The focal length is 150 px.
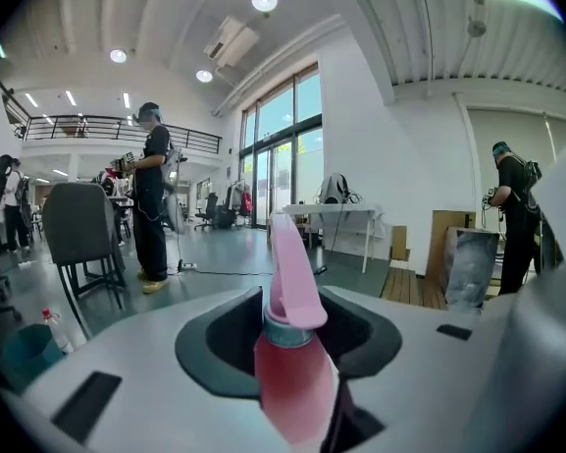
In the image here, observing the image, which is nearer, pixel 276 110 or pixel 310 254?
pixel 310 254

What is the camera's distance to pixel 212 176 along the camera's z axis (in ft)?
18.71

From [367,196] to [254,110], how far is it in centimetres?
467.1

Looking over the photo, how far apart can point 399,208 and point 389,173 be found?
21.01 inches

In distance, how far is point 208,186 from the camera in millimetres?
5415

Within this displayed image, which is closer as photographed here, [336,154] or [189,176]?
[336,154]

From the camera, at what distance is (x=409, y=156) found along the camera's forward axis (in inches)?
60.55

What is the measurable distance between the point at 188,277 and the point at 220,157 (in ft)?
17.30

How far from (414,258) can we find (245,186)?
4.21m

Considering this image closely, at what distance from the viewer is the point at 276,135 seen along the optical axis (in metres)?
3.51

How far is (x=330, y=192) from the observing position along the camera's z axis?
66.28 inches

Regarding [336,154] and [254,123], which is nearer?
[336,154]

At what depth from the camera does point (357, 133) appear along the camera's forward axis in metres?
1.99

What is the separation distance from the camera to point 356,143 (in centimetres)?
203.9

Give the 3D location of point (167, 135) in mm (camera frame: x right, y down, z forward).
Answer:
(-952, -724, 898)

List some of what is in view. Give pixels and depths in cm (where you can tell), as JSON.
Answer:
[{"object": "grey chair", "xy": [78, 232]}, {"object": "standing person", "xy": [154, 198], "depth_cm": 94.1}]

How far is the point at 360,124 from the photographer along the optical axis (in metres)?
1.92

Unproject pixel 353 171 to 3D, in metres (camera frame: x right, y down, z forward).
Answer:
(1.148, -0.884, 2.159)
